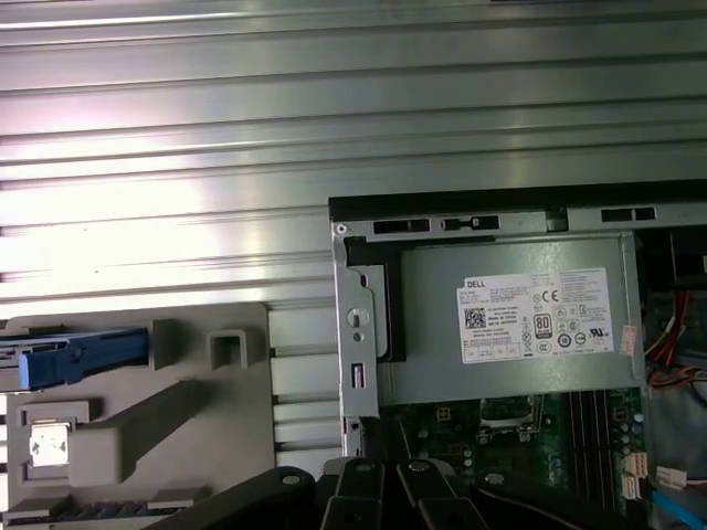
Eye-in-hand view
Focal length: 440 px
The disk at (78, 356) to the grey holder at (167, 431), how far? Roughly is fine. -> Just about 9 centimeters.
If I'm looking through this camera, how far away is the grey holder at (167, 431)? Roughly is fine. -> It's roughly 30 centimeters from the lens.
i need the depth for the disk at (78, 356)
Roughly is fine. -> Estimated at 24 centimeters.
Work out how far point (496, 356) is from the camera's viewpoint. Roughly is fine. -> I'd say 22 centimeters.
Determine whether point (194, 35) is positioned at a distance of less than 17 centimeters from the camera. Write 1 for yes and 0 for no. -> 0
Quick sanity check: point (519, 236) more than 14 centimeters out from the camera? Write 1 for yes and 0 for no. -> 1
